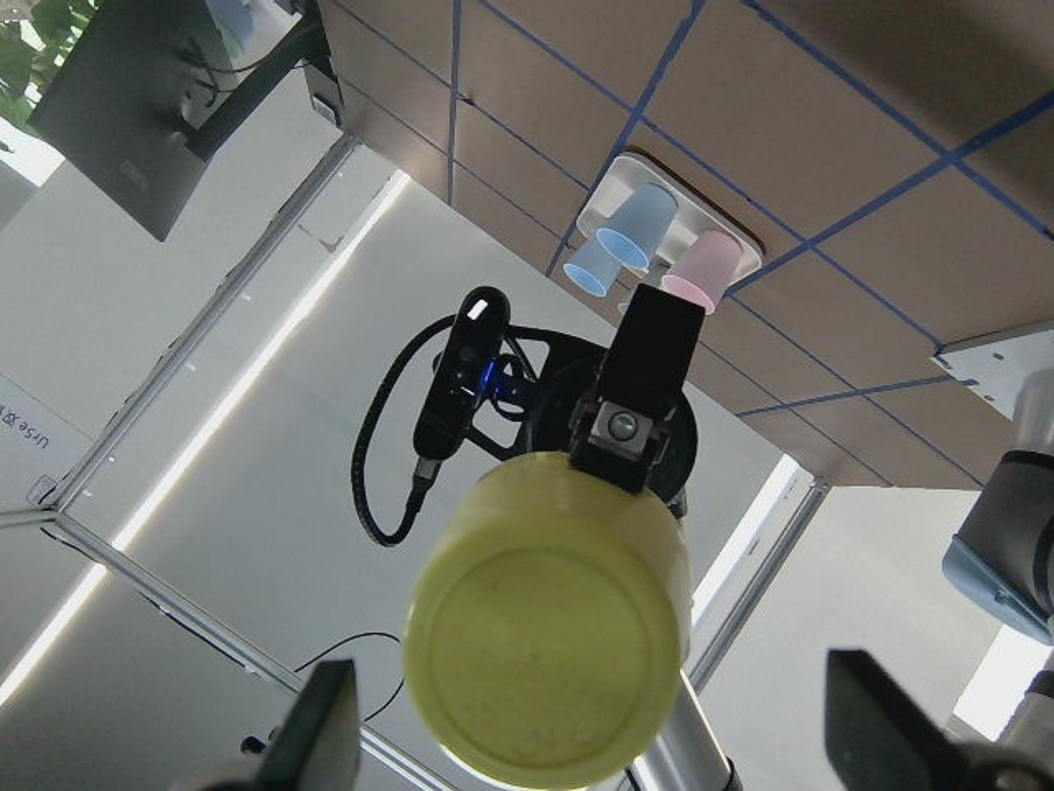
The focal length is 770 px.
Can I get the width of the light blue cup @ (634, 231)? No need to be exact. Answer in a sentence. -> My estimate is 6 cm.
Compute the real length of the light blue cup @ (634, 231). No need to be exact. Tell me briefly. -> Best guess, 10 cm.
